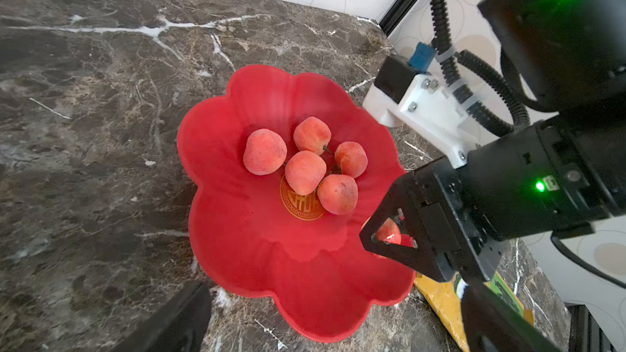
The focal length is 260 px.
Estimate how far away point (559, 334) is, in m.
0.430
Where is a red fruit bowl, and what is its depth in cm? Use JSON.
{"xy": [273, 247], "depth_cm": 23.7}
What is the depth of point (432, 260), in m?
0.163
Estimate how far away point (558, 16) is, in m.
0.100
